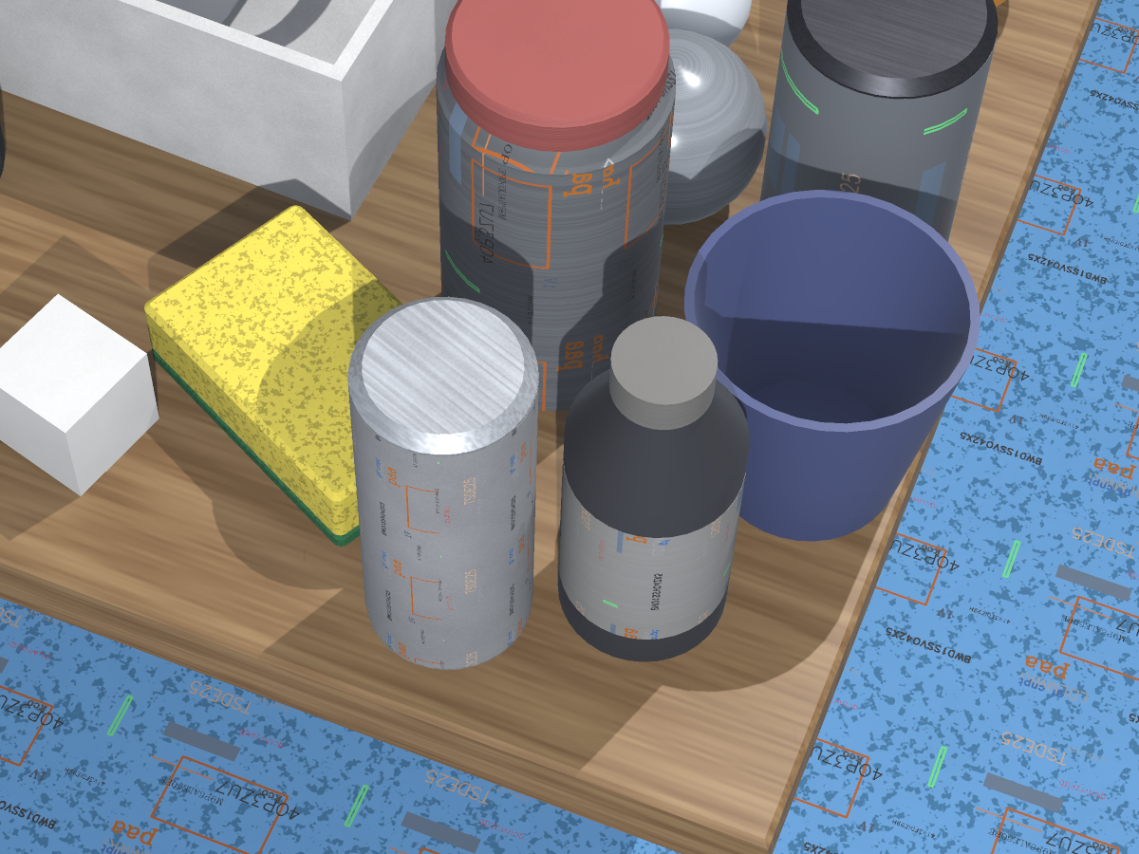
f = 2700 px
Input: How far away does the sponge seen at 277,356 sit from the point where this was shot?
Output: 34.3 inches.
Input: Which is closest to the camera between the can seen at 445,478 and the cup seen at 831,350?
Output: The can is closer to the camera.
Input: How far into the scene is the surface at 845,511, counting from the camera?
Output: Around 33.6 inches.
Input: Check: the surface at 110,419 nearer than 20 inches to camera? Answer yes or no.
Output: no
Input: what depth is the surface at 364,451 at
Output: Maybe 29.7 inches.
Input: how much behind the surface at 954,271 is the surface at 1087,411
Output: The surface at 1087,411 is 44.0 inches farther back.
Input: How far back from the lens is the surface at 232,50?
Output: It's 35.0 inches away.
